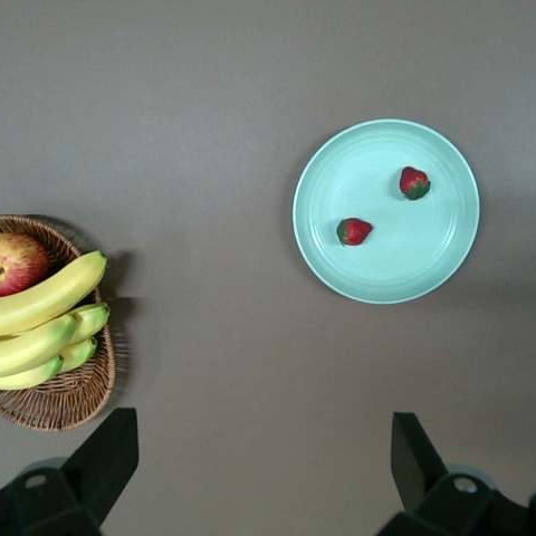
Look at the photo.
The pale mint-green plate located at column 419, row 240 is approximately 19.9 centimetres in width.
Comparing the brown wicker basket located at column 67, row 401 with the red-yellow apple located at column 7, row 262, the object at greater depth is the brown wicker basket.
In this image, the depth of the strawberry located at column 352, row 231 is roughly 46.6 centimetres.
